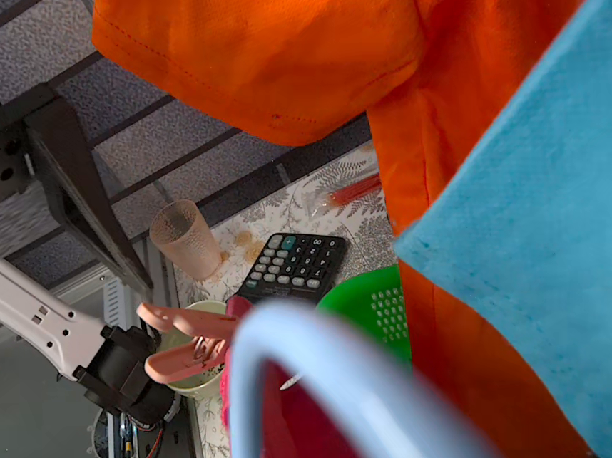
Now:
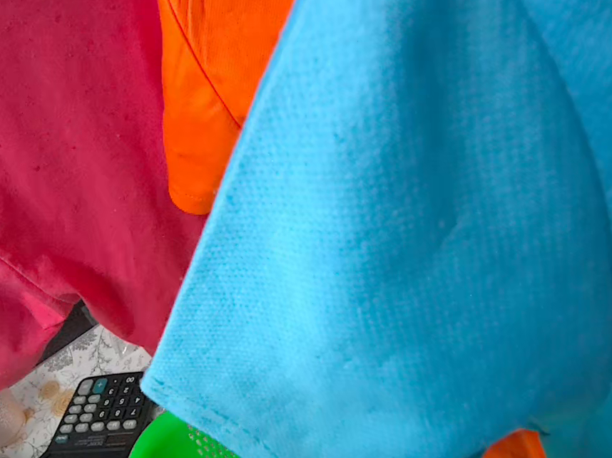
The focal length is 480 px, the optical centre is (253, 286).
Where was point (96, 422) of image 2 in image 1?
[283, 275]
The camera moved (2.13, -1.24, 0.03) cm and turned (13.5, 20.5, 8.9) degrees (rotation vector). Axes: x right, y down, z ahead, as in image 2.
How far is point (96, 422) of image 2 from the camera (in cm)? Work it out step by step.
Same point in image 1: (283, 275)
Lens distortion: small, but non-square pixels can throw off triangulation
Depth by eye ≈ 58.5 cm
